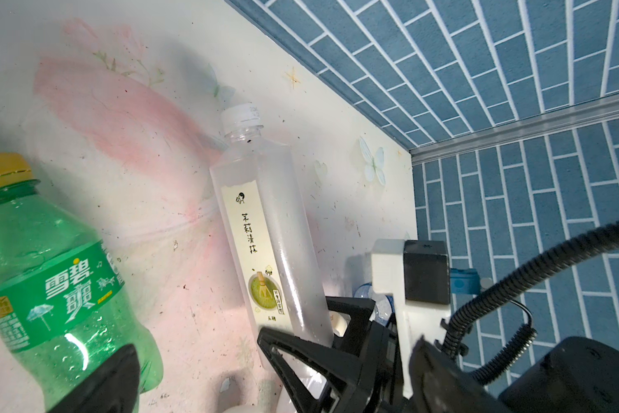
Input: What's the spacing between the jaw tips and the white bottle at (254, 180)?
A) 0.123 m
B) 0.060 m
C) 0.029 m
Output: A)
